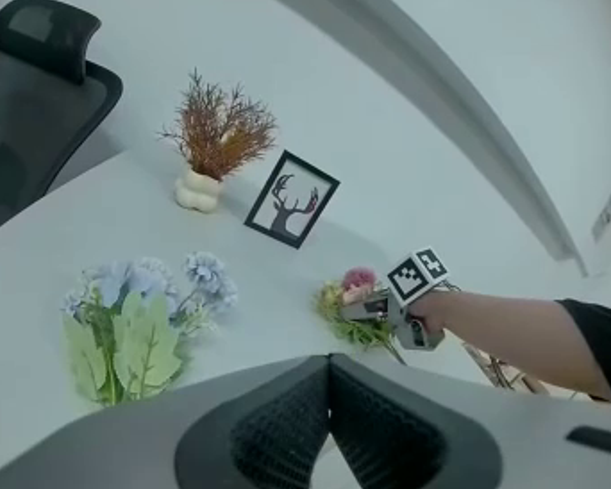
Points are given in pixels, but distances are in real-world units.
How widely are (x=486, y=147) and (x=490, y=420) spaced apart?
134.0 centimetres

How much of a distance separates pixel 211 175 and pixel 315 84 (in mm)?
507

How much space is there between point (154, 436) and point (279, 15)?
0.957 meters

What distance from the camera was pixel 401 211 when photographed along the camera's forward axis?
3.610 ft

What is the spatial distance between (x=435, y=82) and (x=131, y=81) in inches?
40.89

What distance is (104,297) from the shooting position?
0.198 metres

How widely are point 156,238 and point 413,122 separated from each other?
0.938 m

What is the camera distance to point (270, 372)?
0.094m

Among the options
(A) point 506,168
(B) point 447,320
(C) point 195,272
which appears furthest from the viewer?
(A) point 506,168

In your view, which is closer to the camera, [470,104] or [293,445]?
[293,445]

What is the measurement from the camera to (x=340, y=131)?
2.897ft

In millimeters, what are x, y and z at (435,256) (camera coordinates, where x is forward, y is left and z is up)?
(426, -219, -21)

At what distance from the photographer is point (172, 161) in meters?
0.706

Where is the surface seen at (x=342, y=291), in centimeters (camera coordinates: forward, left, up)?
(50.2, -6.8, -9.0)

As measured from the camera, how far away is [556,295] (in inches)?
78.03

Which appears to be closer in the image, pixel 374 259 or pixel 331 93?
pixel 331 93

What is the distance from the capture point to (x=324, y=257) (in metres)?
0.721

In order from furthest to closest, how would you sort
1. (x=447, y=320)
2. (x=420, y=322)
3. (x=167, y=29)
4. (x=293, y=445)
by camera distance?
(x=167, y=29), (x=420, y=322), (x=447, y=320), (x=293, y=445)

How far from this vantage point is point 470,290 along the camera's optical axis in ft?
4.940

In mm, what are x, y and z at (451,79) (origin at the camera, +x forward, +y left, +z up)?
(787, -516, 594)

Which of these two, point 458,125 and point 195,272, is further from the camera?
point 458,125

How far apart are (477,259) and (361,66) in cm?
122.7

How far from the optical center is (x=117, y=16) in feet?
1.818
